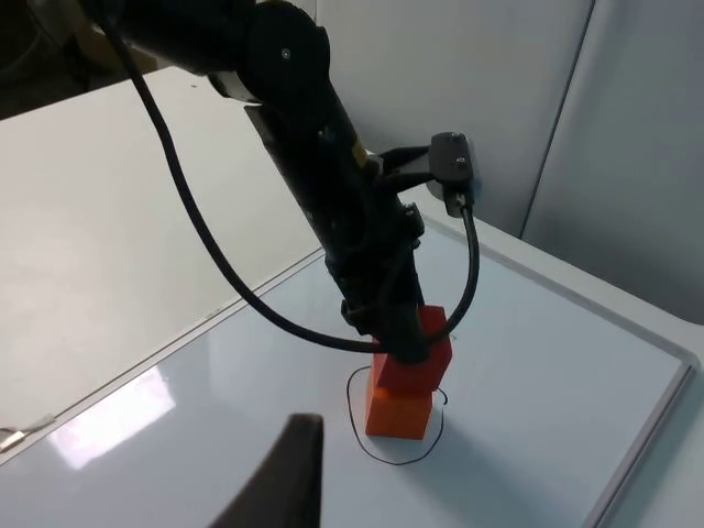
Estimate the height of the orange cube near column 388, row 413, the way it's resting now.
About 0.058 m.
